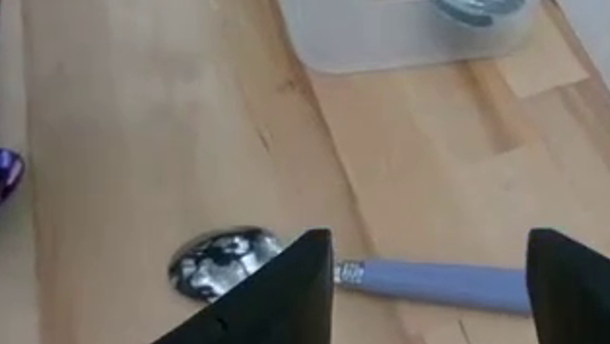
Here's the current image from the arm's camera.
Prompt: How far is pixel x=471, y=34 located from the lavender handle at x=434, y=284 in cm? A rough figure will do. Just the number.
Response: 13

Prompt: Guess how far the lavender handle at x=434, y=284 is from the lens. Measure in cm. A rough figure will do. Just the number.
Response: 25

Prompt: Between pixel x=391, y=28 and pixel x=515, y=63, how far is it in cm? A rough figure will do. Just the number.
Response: 7

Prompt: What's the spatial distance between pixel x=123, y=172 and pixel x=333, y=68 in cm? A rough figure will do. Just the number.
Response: 11

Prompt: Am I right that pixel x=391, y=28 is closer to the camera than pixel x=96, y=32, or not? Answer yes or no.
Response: Yes

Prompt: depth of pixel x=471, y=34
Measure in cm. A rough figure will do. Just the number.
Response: 31

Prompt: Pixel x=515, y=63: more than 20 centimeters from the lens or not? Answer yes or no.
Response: Yes

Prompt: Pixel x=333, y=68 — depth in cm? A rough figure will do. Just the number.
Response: 32

